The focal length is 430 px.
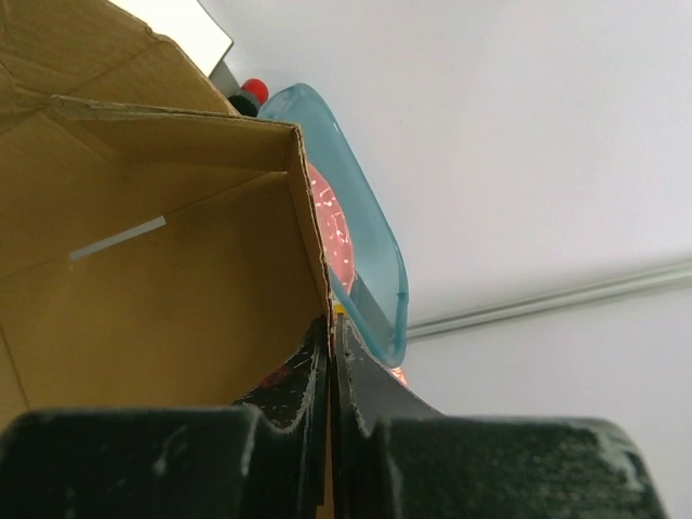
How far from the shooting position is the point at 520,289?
77.3 cm

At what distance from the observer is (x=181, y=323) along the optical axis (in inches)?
7.00

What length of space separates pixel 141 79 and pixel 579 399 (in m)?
0.71

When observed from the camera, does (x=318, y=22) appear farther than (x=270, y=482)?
Yes

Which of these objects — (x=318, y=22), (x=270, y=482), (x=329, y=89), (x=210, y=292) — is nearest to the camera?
(x=270, y=482)

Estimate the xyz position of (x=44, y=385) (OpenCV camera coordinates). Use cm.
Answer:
(-13.2, 5.4, 18.4)

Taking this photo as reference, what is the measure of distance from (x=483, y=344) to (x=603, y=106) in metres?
0.43

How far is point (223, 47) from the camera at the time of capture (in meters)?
0.49

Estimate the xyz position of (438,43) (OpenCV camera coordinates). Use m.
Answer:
(0.114, -0.271, 0.519)

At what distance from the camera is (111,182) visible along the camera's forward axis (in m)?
0.16

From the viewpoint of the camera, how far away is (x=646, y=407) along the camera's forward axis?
58.9 cm

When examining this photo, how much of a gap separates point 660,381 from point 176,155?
0.72 m

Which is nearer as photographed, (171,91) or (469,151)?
(171,91)

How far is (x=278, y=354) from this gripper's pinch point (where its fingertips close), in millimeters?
36

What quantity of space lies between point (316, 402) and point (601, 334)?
0.76 metres

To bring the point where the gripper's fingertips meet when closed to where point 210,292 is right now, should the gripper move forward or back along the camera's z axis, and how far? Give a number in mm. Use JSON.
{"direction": "forward", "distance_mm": 27}

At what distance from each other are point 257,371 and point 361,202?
1.692 ft

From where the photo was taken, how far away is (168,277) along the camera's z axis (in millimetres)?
178

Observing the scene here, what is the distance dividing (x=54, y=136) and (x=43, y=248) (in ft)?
0.19

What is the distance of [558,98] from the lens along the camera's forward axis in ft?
1.78

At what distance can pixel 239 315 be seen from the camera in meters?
0.17

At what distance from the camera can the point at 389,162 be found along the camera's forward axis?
63.8cm

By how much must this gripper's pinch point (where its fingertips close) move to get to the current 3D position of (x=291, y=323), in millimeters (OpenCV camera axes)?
(-18, 4, 20)

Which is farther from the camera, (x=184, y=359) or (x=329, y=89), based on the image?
(x=329, y=89)

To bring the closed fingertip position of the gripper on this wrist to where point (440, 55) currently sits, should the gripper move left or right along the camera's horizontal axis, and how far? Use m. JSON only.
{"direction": "right", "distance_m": 0.122}

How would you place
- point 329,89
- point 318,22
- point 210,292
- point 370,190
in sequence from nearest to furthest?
point 210,292 → point 318,22 → point 329,89 → point 370,190

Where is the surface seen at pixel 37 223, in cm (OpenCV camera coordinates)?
(-11.9, -1.5, 16.2)
